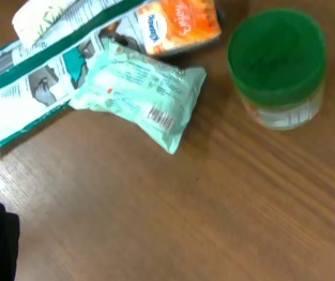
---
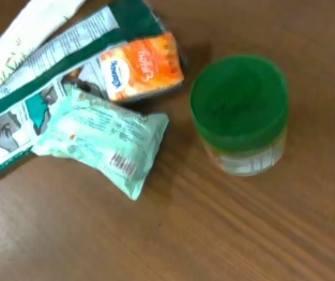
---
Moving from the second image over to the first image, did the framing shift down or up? Down
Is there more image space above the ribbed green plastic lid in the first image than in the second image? No
